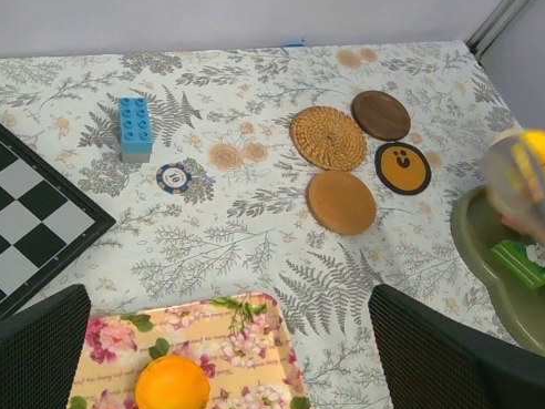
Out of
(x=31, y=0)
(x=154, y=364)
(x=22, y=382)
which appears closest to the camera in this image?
(x=22, y=382)

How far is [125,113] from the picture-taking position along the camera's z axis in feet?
1.712

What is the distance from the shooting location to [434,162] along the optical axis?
689 millimetres

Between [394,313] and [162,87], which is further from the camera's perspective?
[162,87]

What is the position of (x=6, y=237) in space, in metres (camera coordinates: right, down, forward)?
(-0.253, 0.031, 0.431)

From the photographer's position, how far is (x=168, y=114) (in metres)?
0.591

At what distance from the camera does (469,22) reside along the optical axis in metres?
0.853

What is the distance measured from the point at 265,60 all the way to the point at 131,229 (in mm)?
335

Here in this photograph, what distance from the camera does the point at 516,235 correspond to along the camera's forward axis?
2.128ft

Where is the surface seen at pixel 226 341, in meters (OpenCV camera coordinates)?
(-0.046, 0.135, 0.461)

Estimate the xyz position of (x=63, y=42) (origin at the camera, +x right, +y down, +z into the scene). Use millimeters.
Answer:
(-259, -200, 579)

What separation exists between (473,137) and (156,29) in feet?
1.588

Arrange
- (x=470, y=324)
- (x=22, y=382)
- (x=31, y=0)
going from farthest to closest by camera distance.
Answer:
(x=470, y=324), (x=31, y=0), (x=22, y=382)

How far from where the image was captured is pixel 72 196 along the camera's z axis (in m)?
0.474

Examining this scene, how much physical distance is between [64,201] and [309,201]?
0.279 metres

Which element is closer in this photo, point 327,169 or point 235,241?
point 235,241

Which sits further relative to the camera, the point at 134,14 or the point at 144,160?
the point at 134,14

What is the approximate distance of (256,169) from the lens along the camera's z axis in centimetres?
58.7

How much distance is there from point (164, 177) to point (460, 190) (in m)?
0.404

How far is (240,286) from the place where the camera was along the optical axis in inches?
19.72

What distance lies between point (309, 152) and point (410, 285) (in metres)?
0.206

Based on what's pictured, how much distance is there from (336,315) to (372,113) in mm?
314

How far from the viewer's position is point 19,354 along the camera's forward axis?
0.095 metres
